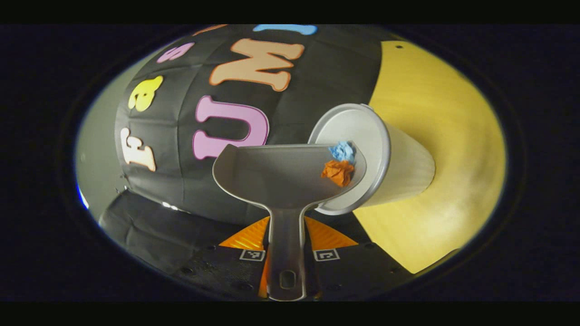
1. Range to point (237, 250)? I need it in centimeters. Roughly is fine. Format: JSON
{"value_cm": 6}
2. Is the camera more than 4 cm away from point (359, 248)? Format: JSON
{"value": true}
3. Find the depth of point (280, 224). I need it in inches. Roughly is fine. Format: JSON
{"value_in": 4}
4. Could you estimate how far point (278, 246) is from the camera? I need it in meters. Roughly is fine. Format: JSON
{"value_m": 0.09}
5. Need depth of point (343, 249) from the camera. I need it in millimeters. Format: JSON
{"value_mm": 64}
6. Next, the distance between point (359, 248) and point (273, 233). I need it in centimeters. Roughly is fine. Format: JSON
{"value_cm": 6}
